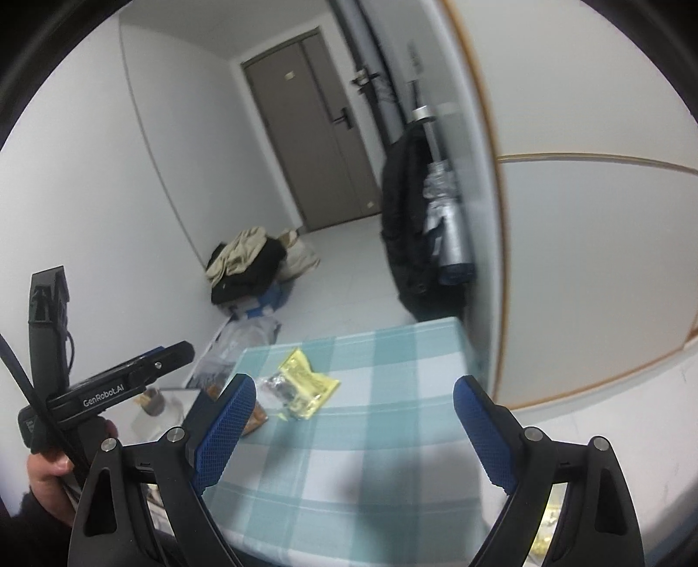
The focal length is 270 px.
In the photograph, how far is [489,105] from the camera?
0.709 feet

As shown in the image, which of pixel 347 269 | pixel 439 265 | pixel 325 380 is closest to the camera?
pixel 325 380

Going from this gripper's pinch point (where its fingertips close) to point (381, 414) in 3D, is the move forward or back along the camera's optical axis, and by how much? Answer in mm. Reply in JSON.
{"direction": "forward", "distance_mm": 212}

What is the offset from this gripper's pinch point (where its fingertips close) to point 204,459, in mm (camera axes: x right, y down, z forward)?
(-48, 12, -65)

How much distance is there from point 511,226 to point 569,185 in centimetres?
11.0

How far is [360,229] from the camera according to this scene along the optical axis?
89.28 inches

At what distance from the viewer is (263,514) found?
0.831 feet

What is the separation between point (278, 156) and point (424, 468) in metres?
2.709

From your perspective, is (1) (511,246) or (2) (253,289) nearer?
(1) (511,246)

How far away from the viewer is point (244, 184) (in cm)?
188.0

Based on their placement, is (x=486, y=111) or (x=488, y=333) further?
(x=488, y=333)

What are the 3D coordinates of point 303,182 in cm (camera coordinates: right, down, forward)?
(-50.2, -118.8, 242.2)

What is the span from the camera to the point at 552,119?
20.2cm

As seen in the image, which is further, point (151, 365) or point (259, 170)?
point (259, 170)

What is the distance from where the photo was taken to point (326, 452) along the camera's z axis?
318 millimetres

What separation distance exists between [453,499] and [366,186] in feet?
8.299

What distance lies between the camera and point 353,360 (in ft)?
1.449

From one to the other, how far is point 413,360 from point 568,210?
0.324 meters

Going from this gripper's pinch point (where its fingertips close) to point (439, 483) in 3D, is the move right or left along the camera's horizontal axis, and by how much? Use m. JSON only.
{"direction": "right", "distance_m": 0.091}

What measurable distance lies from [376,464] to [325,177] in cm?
253.5

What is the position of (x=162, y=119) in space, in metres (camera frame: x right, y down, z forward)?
(-1.159, -1.110, 1.016)

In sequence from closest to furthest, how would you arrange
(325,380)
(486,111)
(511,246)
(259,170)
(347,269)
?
1. (486,111)
2. (511,246)
3. (325,380)
4. (347,269)
5. (259,170)

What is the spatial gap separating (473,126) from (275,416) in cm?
48.9

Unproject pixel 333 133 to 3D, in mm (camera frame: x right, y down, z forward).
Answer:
(-200, -1551, 2101)

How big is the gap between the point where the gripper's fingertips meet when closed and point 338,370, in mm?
314

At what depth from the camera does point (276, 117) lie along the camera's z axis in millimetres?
2041

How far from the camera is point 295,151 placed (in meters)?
2.241
